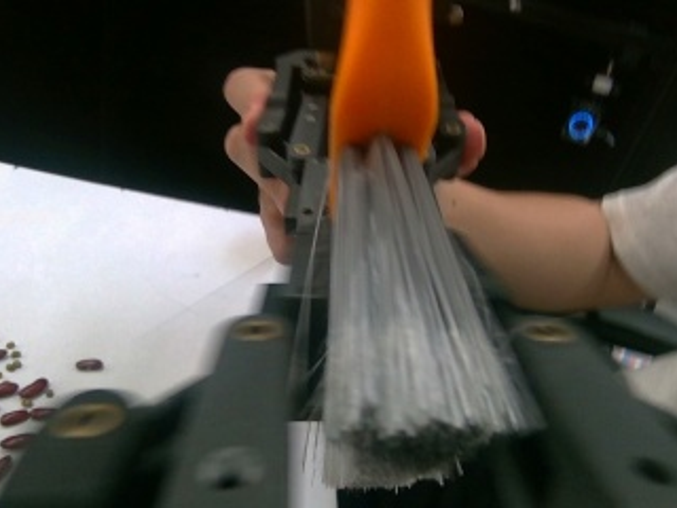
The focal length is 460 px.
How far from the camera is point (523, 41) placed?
3.438ft

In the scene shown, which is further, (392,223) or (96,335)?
(96,335)

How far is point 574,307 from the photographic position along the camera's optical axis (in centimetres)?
39.5

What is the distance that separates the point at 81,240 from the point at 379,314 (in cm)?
43.2

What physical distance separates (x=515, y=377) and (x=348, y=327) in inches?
1.04

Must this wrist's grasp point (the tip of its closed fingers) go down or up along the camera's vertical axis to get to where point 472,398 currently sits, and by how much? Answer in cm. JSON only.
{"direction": "down", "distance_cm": 1.8}

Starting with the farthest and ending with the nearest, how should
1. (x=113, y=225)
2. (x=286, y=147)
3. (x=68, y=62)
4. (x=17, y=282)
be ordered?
(x=68, y=62), (x=113, y=225), (x=17, y=282), (x=286, y=147)

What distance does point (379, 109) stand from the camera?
9.9cm

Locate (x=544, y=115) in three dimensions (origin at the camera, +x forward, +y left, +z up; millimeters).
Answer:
(1128, -501, 337)

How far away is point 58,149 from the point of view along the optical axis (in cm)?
104.9

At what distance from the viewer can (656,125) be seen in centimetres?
111.6

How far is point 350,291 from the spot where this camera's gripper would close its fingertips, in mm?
39

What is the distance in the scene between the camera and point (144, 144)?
3.446 feet

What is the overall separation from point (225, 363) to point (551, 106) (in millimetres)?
1228

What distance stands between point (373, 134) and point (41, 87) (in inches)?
45.42

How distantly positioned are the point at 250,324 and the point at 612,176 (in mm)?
1334

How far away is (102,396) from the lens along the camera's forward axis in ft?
0.23

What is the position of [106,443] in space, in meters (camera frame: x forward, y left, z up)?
(0.060, 0.031, -0.025)

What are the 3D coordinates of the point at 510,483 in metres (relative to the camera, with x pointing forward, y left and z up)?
(0.063, -0.024, -0.032)

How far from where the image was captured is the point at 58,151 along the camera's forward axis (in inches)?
41.39

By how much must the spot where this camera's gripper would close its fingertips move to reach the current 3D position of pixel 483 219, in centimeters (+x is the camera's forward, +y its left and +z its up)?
(23.2, -10.1, 2.8)

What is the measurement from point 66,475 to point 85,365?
0.28 metres

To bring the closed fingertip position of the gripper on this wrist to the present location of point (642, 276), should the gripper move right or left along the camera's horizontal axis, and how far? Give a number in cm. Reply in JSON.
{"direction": "right", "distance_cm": 23.6}

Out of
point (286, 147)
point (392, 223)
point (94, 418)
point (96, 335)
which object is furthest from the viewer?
point (96, 335)

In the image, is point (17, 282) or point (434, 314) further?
point (17, 282)

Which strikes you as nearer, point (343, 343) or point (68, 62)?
point (343, 343)

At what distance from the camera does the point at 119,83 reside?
986 millimetres
